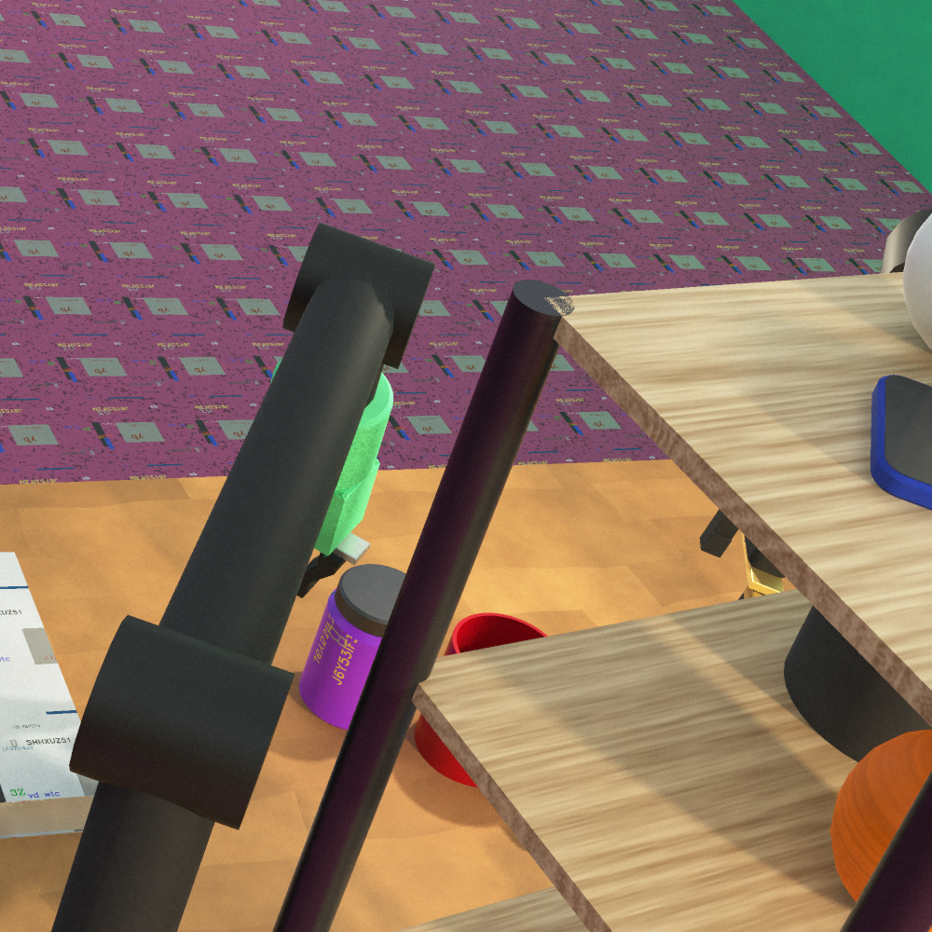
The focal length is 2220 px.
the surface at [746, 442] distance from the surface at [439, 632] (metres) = 0.16
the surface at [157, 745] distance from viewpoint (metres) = 0.85
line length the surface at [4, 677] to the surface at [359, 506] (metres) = 0.26
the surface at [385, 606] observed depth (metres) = 1.50
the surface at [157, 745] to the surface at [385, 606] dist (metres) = 0.66
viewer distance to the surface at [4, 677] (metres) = 1.43
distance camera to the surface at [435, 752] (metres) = 1.54
